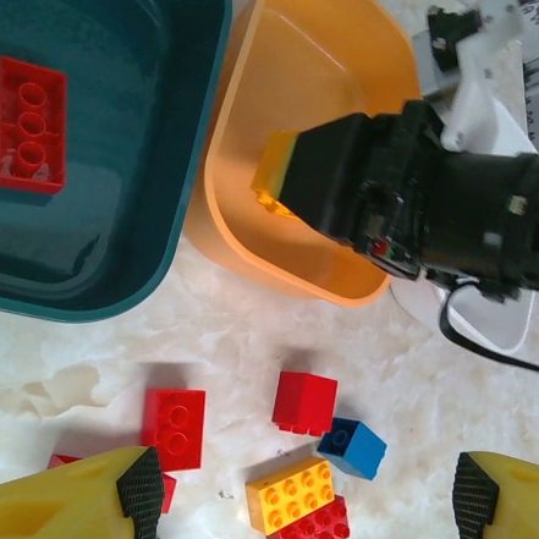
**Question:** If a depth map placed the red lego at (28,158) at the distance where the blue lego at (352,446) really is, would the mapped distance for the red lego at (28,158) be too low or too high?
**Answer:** too high

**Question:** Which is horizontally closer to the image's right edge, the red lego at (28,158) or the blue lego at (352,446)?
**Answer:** the blue lego

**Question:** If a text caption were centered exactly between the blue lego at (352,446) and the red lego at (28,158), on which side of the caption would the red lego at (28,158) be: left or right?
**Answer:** left

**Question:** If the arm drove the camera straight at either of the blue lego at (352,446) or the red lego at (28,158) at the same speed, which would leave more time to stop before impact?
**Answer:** the blue lego

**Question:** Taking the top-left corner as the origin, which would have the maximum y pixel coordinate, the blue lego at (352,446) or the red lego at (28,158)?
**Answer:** the blue lego

